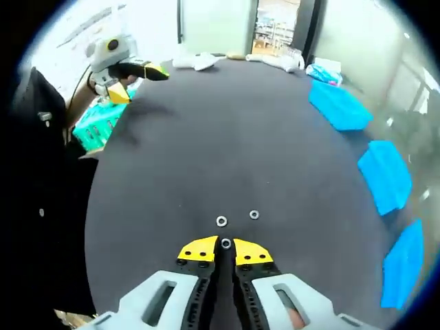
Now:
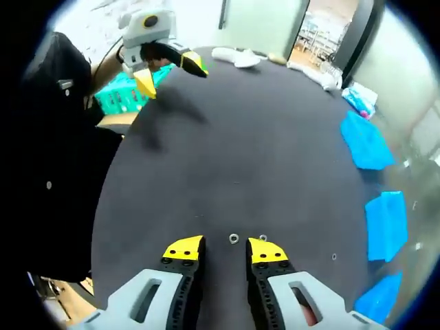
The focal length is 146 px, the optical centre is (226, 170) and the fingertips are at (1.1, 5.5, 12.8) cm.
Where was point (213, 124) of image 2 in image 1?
[184, 120]
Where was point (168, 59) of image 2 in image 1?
[133, 75]
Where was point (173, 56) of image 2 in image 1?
[137, 70]
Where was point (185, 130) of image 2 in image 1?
[160, 129]
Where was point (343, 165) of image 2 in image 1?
[322, 130]
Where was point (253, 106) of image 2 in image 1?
[218, 98]
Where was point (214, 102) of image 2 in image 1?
[182, 101]
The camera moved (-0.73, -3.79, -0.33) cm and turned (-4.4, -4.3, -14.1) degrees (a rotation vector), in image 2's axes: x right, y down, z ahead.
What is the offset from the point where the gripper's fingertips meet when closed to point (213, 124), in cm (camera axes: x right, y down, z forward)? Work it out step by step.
In image 1: (184, 120)
Lens distortion: too large to triangulate
Depth ≈ 20.2 cm
Right of the camera ≈ -1.9 cm
Down from the camera ≈ -6.5 cm
Offset = (right, down, depth) - fingertips = (-1.9, -6.5, 20.2) - (1.1, 5.5, 12.8) = (-3.0, -12.0, 7.4) cm
Between the fingers? no
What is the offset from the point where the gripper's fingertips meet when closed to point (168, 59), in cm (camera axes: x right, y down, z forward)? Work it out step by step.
In image 1: (133, 75)
Lens distortion: too large to triangulate
Depth ≈ 17.1 cm
Right of the camera ≈ -9.5 cm
Down from the camera ≈ -17.9 cm
Offset = (right, down, depth) - fingertips = (-9.5, -17.9, 17.1) - (1.1, 5.5, 12.8) = (-10.6, -23.4, 4.3) cm
Between the fingers? no
